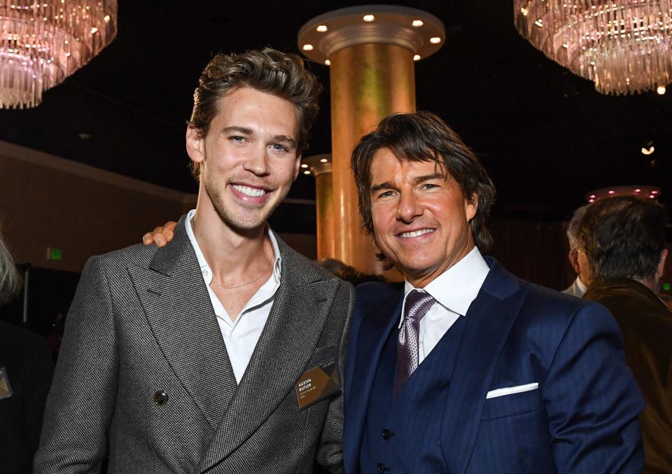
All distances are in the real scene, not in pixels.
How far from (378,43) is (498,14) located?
141 cm

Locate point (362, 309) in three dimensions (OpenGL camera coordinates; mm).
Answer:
(80, -215, -2182)

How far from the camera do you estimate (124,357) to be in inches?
70.3

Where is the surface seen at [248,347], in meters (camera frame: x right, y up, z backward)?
(-0.23, -0.29, -1.97)

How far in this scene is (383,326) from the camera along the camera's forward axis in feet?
6.54

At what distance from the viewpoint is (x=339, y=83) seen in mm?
6125

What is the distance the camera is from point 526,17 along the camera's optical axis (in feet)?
16.6

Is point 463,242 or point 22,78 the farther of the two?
point 22,78

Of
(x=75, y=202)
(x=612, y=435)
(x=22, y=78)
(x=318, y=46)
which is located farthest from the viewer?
(x=75, y=202)

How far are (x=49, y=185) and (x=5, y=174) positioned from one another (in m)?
0.81

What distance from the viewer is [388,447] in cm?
175

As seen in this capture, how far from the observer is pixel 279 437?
1.88 metres

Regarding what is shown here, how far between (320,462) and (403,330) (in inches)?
20.0

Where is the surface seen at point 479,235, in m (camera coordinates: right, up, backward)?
(0.41, 0.00, -2.10)

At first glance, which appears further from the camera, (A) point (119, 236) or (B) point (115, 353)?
(A) point (119, 236)

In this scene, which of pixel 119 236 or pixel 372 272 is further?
pixel 119 236

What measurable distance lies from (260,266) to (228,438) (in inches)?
20.8

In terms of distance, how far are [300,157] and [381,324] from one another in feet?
1.85

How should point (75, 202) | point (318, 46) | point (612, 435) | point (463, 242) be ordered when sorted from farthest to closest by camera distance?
point (75, 202) → point (318, 46) → point (463, 242) → point (612, 435)

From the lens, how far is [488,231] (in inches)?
84.7

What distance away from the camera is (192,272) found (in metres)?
1.96

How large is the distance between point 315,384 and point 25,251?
30.4 ft

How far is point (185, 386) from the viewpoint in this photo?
180cm
